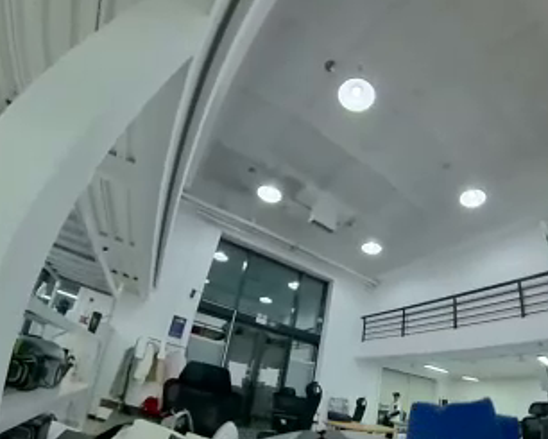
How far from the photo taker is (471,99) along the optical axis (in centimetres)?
394.1

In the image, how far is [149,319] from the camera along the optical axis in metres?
5.112

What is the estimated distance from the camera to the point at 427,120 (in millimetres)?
4531

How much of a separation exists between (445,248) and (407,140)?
334.2 cm

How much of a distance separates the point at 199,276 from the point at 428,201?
5453 millimetres

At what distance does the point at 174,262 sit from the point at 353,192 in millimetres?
4325

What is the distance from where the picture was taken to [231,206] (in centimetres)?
683.9

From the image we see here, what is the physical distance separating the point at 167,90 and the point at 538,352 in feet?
20.799

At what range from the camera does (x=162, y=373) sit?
453.4cm

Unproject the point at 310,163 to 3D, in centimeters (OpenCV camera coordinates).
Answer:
(78.2, -123.3, 606.7)

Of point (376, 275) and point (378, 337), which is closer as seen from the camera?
point (378, 337)

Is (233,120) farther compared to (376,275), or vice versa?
(376,275)

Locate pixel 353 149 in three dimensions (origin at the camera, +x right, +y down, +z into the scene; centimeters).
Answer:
(157.6, -147.3, 550.6)

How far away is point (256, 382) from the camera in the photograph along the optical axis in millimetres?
5435

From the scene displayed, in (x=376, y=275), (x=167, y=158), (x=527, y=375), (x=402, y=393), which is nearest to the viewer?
(x=167, y=158)

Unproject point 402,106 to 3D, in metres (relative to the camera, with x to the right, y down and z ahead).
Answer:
(2.151, -2.097, 4.517)

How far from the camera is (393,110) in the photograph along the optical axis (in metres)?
4.625

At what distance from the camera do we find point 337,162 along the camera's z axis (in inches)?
230.04

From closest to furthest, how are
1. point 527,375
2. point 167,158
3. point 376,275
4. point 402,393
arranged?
point 167,158 → point 527,375 → point 402,393 → point 376,275

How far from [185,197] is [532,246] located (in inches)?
295.37

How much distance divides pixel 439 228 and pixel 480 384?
431.2 centimetres

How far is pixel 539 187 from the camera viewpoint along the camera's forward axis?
4238 mm

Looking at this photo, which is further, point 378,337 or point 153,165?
point 378,337
